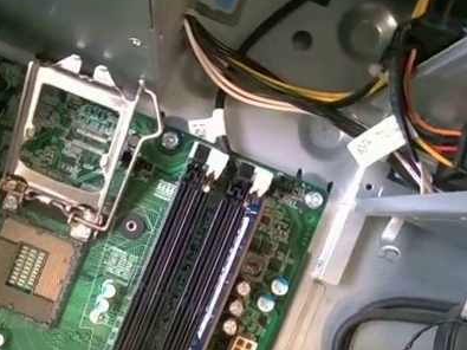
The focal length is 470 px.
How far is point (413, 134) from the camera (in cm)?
18.6
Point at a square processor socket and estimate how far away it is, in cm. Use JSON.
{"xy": [25, 274], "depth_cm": 21.6}
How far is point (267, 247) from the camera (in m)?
0.217
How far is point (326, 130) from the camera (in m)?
0.227
